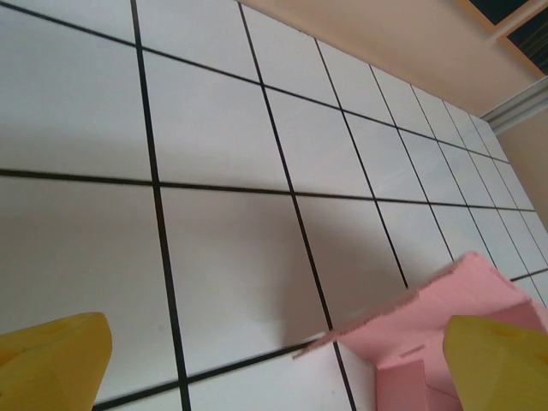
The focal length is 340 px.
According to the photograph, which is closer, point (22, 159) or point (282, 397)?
point (22, 159)

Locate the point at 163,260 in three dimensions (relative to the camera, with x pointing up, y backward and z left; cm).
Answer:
(-2.7, -16.9, 5.4)

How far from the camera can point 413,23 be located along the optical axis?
434 millimetres

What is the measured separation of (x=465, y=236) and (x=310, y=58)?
0.873 feet

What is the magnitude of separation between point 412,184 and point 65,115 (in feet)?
1.06

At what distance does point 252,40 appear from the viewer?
299 millimetres

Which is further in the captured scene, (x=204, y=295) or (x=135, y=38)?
(x=135, y=38)

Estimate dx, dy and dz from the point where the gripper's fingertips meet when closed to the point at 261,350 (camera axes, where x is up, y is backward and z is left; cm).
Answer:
(-4.2, -8.6, 0.7)

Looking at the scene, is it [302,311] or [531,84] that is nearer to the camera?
[302,311]

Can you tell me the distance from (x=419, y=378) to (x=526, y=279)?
353mm

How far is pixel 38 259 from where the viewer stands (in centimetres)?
13.8

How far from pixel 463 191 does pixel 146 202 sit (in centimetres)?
41.7

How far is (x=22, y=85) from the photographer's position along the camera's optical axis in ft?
0.54

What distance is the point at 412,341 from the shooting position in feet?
0.65

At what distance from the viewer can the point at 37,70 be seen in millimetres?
172

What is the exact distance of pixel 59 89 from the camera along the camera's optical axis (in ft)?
0.57

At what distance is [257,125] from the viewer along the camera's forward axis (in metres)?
0.26

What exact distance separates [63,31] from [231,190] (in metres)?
0.13

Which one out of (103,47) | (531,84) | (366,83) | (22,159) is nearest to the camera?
(22,159)

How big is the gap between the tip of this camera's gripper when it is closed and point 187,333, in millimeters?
83

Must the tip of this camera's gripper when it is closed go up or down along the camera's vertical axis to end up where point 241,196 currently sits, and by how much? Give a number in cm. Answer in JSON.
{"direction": "up", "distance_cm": 4.1}

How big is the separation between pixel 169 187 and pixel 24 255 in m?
0.07

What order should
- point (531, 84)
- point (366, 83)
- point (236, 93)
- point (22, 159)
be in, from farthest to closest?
point (531, 84)
point (366, 83)
point (236, 93)
point (22, 159)

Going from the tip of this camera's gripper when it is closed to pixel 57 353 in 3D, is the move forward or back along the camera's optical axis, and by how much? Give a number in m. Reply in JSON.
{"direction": "back", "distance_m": 0.020}

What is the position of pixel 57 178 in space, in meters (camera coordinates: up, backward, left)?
(0.013, -0.156, 0.100)

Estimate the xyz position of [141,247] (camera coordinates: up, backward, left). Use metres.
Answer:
(-0.019, -0.166, 0.064)

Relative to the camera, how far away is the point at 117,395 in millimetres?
135
